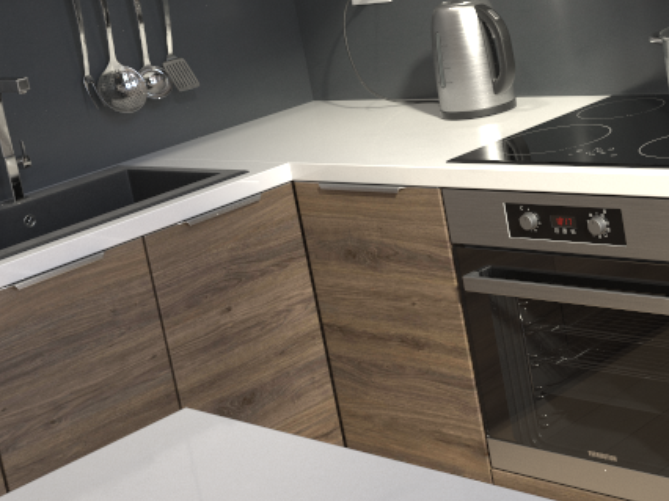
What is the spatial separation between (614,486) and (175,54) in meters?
1.61

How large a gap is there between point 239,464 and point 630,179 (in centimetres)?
113

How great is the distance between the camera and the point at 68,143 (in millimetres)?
3373

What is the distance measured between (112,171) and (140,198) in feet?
0.31

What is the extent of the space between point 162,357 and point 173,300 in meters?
0.12

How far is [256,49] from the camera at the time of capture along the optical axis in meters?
3.73

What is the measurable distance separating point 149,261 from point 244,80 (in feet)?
3.28

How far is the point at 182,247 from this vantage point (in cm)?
289

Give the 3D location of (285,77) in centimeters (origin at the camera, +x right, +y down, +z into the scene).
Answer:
(-14, -47, 380)

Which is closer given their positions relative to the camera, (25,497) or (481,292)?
(25,497)

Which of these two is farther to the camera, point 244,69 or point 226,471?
point 244,69

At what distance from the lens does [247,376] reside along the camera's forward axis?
3022 millimetres

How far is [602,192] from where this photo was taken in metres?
2.43

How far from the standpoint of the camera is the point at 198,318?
2924mm

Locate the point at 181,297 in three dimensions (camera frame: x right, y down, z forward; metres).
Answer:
(-0.31, 0.09, 2.89)

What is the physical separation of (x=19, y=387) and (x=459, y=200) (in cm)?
90

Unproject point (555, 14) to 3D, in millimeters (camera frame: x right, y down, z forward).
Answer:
(506, -539, 3143)

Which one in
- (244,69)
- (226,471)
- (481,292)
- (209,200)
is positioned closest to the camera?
(226,471)

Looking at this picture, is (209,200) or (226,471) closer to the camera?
(226,471)

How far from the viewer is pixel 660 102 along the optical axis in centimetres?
288

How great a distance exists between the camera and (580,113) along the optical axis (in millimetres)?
2928

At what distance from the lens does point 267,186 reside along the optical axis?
3.02 meters

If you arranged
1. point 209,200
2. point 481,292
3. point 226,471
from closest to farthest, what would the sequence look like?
point 226,471 < point 481,292 < point 209,200
